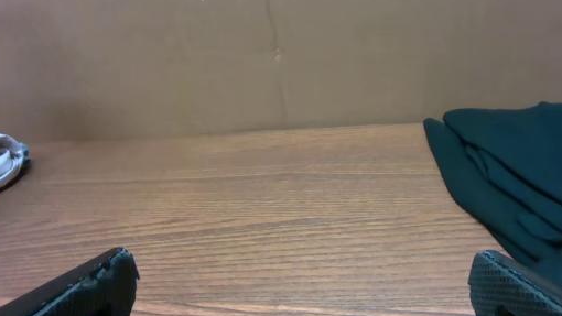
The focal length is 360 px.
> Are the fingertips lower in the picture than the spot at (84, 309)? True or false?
False
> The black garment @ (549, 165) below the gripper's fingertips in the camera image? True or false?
False
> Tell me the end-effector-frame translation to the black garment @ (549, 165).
28.8 cm right; 13.2 cm down; 29.6 cm forward
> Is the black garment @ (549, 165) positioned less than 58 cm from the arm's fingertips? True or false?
True
